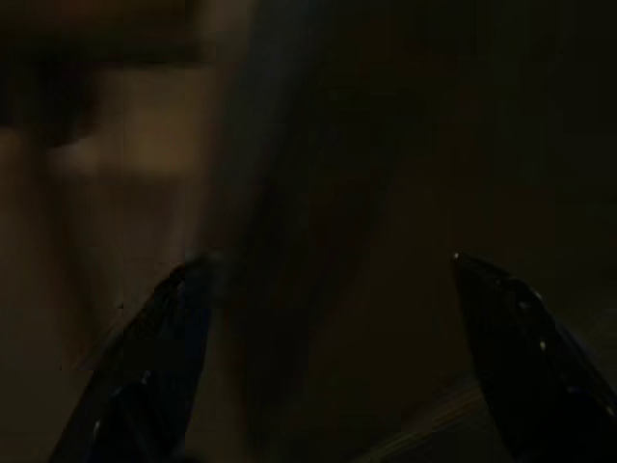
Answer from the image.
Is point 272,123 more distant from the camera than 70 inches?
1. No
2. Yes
1
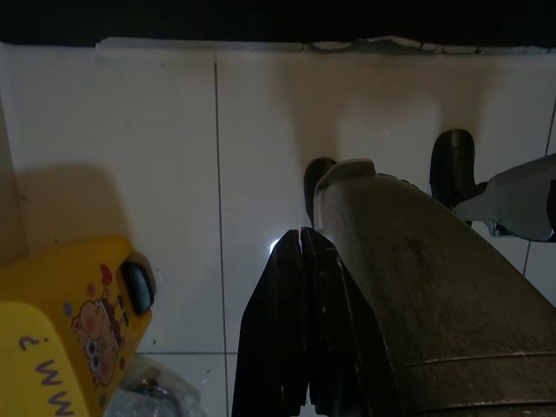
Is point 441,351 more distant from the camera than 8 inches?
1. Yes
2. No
2
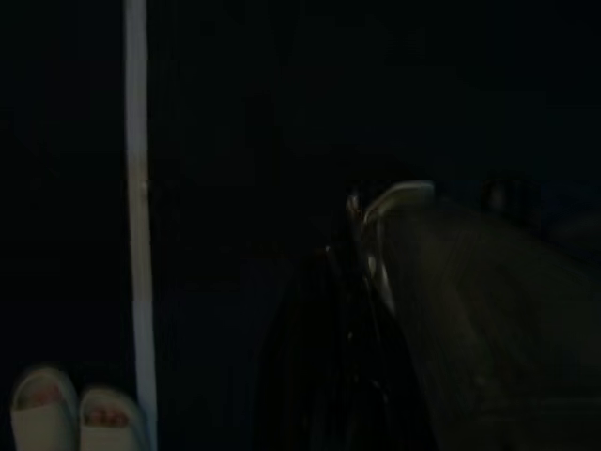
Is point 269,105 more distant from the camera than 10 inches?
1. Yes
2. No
1
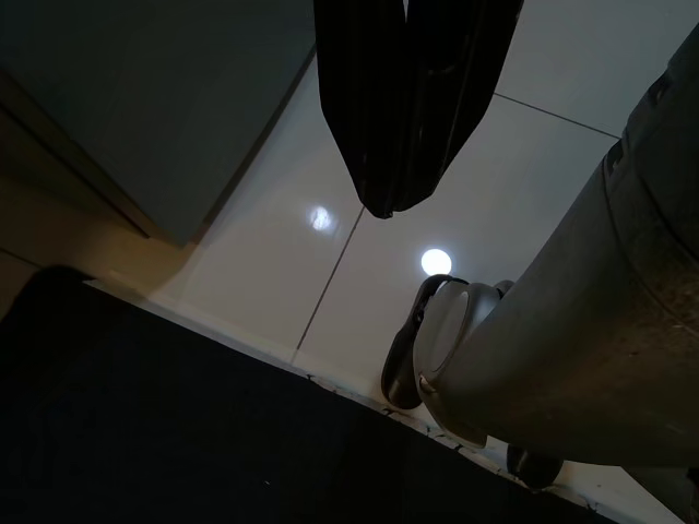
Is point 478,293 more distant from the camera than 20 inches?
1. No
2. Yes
1
